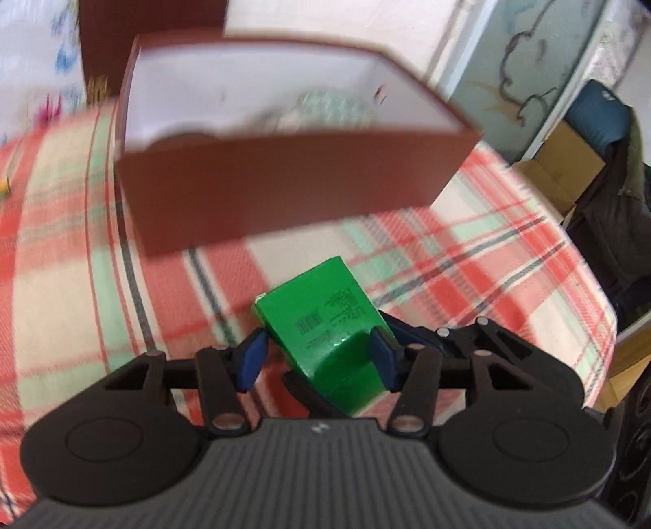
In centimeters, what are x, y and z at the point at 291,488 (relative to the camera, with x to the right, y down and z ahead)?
(-0.5, 4.0, 4.4)

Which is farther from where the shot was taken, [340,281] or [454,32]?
[454,32]

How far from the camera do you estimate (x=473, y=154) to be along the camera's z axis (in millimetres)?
419

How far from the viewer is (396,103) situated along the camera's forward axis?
31.2 cm

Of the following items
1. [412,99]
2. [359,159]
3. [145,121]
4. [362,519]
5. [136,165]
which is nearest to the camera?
[362,519]

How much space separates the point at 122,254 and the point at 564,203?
157.8 centimetres

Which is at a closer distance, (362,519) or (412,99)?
(362,519)

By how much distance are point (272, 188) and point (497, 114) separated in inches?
39.59

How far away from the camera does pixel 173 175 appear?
0.143 meters

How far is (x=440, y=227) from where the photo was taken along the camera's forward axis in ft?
0.965

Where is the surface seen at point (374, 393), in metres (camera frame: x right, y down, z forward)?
(0.030, 0.069, 0.150)

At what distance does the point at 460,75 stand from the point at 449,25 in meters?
0.138

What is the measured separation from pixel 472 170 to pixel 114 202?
17.44 inches

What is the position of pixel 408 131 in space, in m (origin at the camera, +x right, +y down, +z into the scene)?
(0.062, -0.089, 0.186)

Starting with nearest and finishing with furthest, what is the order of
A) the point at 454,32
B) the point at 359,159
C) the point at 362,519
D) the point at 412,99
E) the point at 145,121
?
1. the point at 362,519
2. the point at 359,159
3. the point at 145,121
4. the point at 412,99
5. the point at 454,32

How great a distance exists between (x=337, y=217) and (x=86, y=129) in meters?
0.312

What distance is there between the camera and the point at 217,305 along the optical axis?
189 millimetres

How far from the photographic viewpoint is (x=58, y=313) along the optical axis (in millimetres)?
150

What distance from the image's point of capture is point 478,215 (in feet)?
1.074

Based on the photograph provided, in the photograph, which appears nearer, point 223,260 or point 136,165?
point 136,165

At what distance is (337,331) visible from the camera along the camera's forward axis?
0.151 meters

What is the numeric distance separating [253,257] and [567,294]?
0.361 meters

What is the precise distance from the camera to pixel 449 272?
256 millimetres
